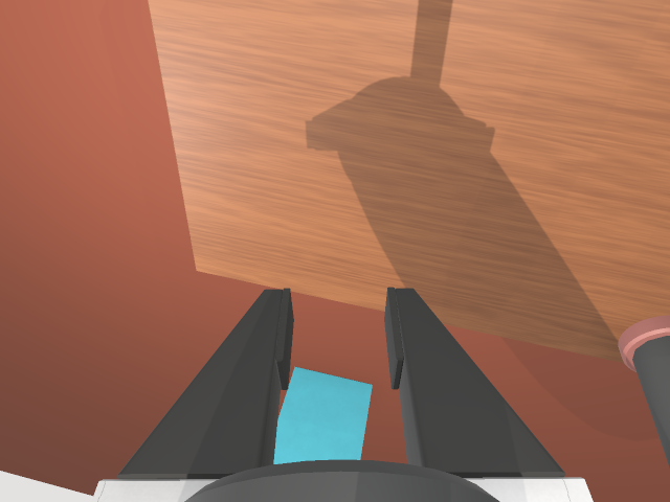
- camera to pixel (4, 19) distance pls
Report lengths in centimetres. Answer in JSON.
- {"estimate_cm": 108.6}
- How far away from the viewer does pixel (394, 147) sit, in centimetres? Answer in JSON.
- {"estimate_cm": 41.4}
- Estimate depth: pixel (611, 486). Report lengths in centimetres. Answer in JSON.
- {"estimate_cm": 196.0}
- Camera distance of pixel (243, 196), in centimetres? Answer in JSON.
- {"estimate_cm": 48.9}
- How far apart, point to point, are pixel (243, 196) and pixel (4, 19), in centimetres? Answer in JSON.
- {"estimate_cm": 106.4}
